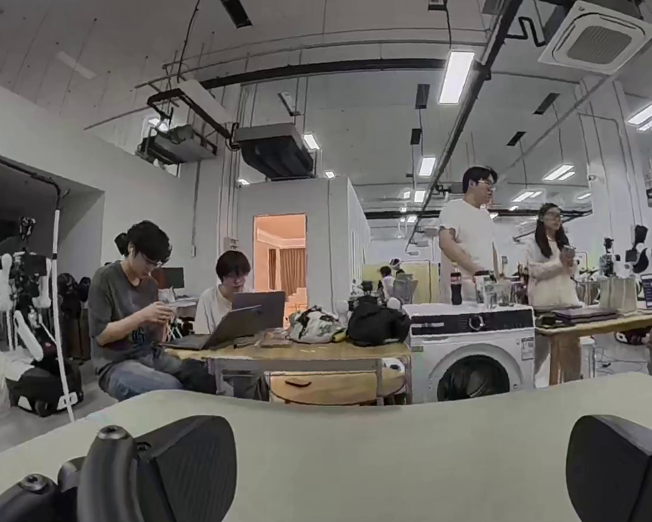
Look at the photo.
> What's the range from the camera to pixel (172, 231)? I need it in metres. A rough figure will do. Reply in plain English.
Measured from the camera, pixel (172, 231) is 5.82 m away.
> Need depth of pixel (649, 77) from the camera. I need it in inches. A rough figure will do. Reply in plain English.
The range from the camera to pixel (649, 77) is 145 in.
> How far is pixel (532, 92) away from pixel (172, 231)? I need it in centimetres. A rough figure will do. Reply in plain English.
The vector from pixel (532, 92) to pixel (172, 231) has a length of 810 cm.
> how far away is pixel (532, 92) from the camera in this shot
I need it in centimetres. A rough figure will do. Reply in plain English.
Relative to the camera, pixel (532, 92) sits at a depth of 585 cm.
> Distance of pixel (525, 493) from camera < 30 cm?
No.
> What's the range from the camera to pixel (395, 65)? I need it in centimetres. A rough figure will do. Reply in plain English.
Pixel (395, 65) is at a depth of 358 cm.
